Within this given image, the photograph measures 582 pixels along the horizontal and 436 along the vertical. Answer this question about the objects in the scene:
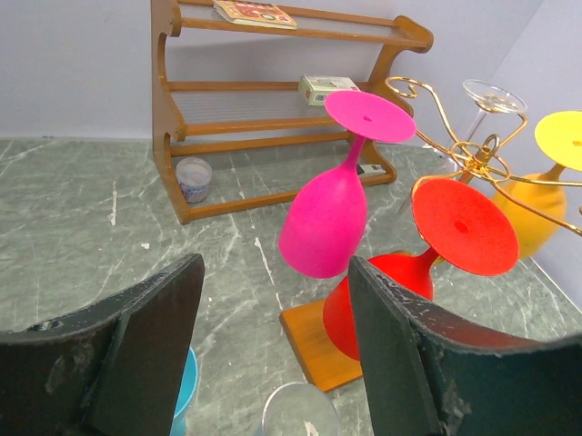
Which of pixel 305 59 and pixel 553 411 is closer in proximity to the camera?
pixel 553 411

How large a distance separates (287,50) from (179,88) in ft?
0.77

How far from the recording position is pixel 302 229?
34.1cm

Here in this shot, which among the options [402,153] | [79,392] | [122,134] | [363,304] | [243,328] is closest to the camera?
[79,392]

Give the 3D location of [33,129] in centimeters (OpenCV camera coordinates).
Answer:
(-47.6, -16.9, 65.2)

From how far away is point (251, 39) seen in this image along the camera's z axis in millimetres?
658

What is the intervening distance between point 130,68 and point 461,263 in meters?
0.64

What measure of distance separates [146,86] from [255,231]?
34.2cm

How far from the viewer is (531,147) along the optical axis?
32.23 inches

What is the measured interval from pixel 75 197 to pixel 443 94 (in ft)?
2.83

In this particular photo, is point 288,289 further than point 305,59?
No

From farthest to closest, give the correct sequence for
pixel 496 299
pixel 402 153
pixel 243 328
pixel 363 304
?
pixel 402 153 → pixel 496 299 → pixel 243 328 → pixel 363 304

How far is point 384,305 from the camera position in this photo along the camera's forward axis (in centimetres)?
9.9

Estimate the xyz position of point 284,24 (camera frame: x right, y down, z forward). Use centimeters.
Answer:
(-0.8, -28.1, 50.6)

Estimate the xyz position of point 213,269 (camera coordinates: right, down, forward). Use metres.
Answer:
(-0.118, 0.075, 0.549)

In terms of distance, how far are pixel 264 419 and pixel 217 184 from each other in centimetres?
50.7

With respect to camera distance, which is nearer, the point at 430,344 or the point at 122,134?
the point at 430,344

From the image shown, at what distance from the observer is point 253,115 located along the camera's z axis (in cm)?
60.7

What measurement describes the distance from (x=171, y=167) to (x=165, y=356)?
54.6 cm

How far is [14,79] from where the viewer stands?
58.5 cm

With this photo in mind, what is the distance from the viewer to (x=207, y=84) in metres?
0.62

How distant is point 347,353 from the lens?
0.34 metres

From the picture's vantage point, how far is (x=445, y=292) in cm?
63.6
